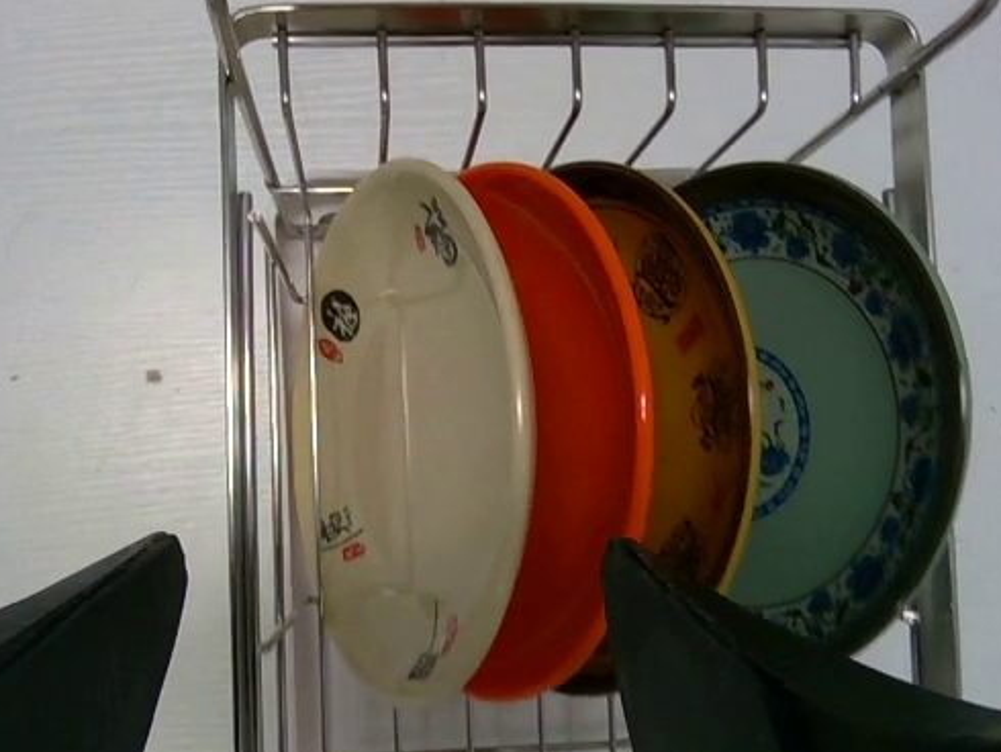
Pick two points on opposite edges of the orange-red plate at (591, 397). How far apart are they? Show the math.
Physical size: about 12.3 cm
Edges: (557, 176), (559, 685)
Size in the image = sqrt((559 - 557)^2 + (685 - 176)^2) = 509 px
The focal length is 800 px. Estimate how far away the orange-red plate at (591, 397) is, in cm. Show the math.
Depth = focal length * physical size / size in the image = 800 * 12.3 / 509 = 19.3 cm
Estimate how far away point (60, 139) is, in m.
0.33
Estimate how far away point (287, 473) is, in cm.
32.6
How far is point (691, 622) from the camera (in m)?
0.10
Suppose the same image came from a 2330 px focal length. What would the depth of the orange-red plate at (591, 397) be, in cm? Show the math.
Depth = focal length * physical size / size in the image = 2330 * 12.3 / 509 = 56.3 cm
